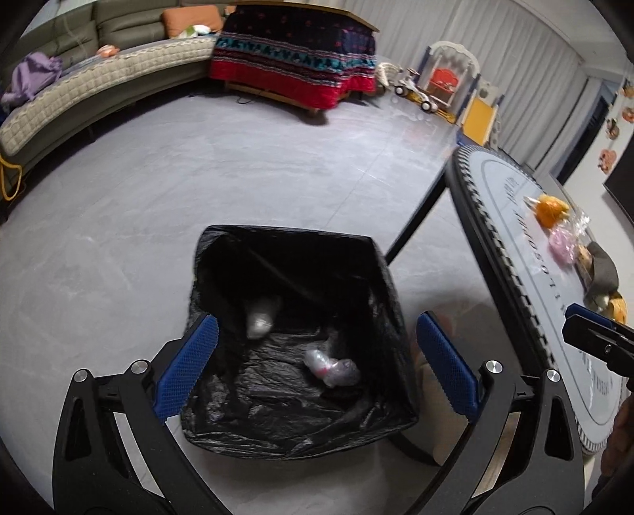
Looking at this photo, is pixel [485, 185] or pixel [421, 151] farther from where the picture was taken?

pixel [421, 151]

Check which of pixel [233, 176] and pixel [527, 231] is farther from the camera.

pixel [233, 176]

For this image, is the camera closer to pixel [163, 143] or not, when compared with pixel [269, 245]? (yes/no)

no

